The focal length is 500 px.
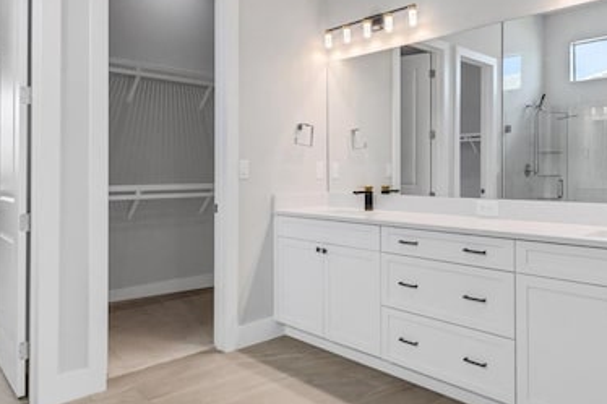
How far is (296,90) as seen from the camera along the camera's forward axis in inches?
140

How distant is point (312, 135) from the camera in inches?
144

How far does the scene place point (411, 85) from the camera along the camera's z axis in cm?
331

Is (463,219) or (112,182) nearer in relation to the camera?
(463,219)

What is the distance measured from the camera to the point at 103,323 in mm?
2662

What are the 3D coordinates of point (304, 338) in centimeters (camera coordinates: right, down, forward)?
(1, 89, 340)

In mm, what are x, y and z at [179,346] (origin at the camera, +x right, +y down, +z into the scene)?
(-808, 932, 3356)

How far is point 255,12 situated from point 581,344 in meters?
2.63

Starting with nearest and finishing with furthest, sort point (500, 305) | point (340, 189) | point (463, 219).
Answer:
point (500, 305) → point (463, 219) → point (340, 189)

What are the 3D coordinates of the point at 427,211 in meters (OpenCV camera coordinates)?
(0.80, 0.06, 3.24)

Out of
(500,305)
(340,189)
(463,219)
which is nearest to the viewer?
(500,305)

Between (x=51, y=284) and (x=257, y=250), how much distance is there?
1.31 meters

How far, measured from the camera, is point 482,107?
2921 millimetres

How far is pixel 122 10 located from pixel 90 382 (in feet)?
10.4

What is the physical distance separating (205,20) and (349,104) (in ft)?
6.84

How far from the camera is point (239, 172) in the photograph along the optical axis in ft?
10.6

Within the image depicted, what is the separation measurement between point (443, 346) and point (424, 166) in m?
1.21

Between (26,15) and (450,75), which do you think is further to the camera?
(450,75)

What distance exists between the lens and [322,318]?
10.4 ft

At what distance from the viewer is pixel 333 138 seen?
3737mm

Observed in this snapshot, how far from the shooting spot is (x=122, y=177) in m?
4.39

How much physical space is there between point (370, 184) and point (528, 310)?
62.1 inches

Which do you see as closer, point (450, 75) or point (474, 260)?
point (474, 260)
